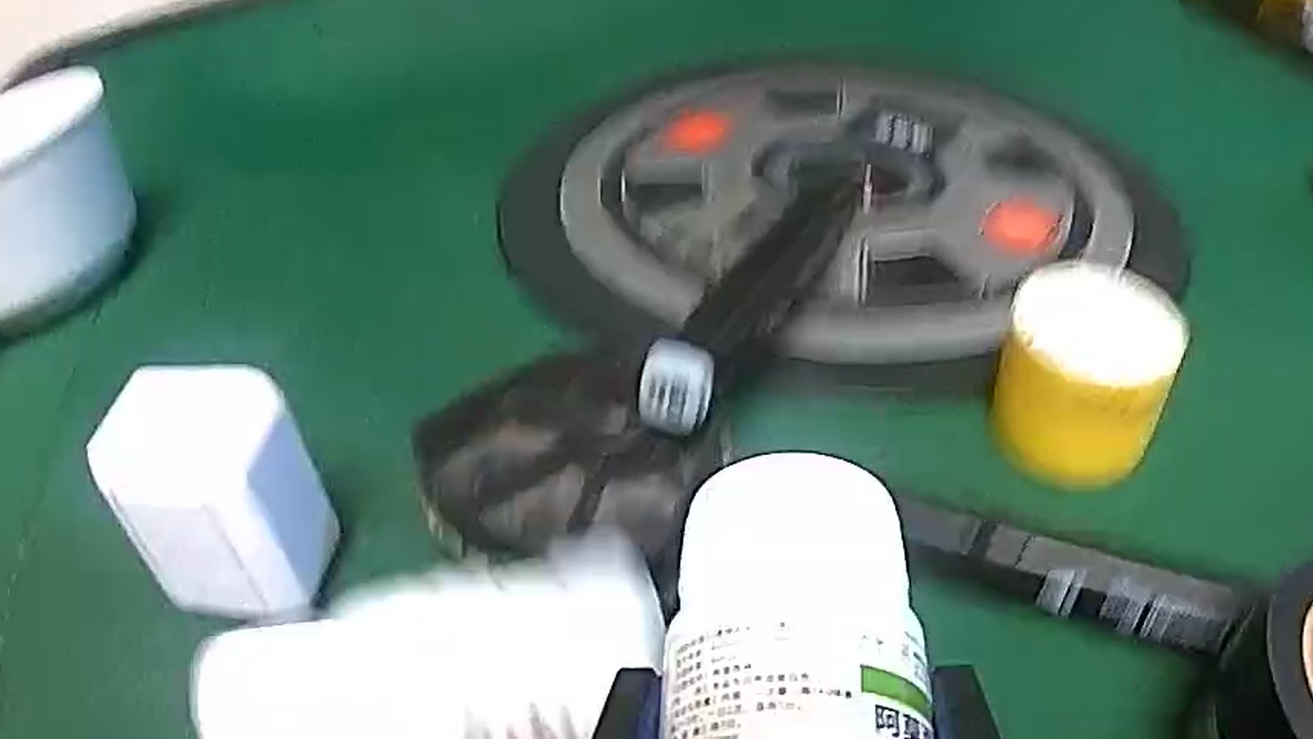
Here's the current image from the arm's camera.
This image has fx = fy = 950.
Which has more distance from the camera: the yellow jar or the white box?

yellow jar

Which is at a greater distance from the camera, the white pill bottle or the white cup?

white cup

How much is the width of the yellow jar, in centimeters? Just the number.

3.8

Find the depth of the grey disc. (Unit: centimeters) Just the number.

24.4

